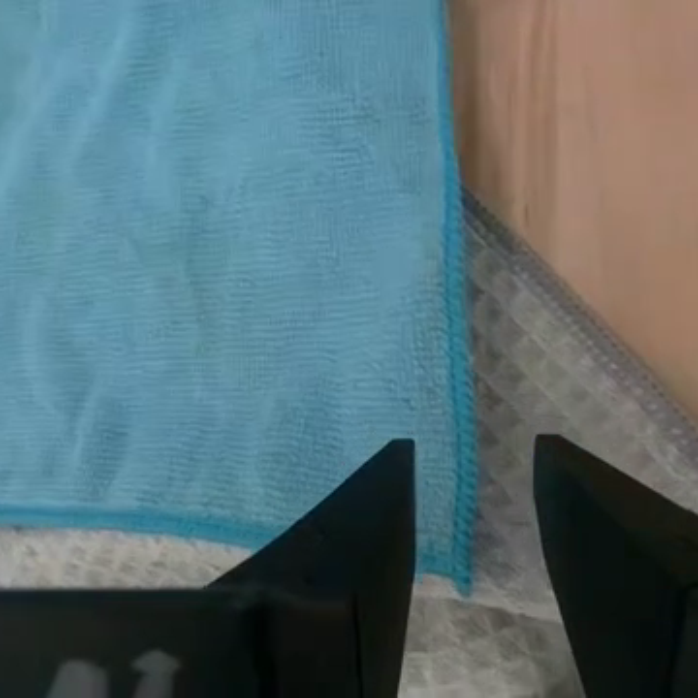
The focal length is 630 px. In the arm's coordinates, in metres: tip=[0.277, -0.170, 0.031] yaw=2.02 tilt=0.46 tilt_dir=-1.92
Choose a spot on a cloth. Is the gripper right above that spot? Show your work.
Cloth: pixel (565, 384)
Where the gripper would land: (510, 434)
Error right in the image ≈ 0.012 m
Error up in the image ≈ 0.012 m
Image right, in the arm's axes = (cos(yaw), sin(yaw)) = (cos(2.02), sin(2.02)) = (-0.434, 0.901)
Image up, in the arm's axes = (-sin(yaw), cos(yaw)) = (-0.901, -0.434)
Move = error right × image right + error up × image up = 0.012 × (-0.434, 0.901) + 0.012 × (-0.901, -0.434) = (-0.016, 0.006) m
New position = tip + move = (0.277, -0.170) + (-0.016, 0.006) = (0.261, -0.164) m
Length of the move = √((-0.016)² + 0.006²) = 0.017 m
Lined up (within 0.02 m)? 0.017 < 0.02, so yes
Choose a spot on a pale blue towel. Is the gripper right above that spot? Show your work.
Pale blue towel: pixel (125, 254)
Where the gripper would land: (510, 434)
Error right in the image ≈ -0.110 m
Error up in the image ≈ 0.046 m
Image right, in the arm's axes = (cos(yaw), sin(yaw)) = (cos(2.02), sin(2.02)) = (-0.434, 0.901)
Image up, in the arm's axes = (-sin(yaw), cos(yaw)) = (-0.901, -0.434)
Move = error right × image right + error up × image up = -0.110 × (-0.434, 0.901) + 0.046 × (-0.901, -0.434) = (0.006, -0.119) m
New position = tip + move = (0.277, -0.170) + (0.006, -0.119) = (0.283, -0.289) m
Length of the move = √(0.006² + (-0.119)²) = 0.119 m
Lined up (within 0.02 m)? 0.119 ≥ 0.02, so no
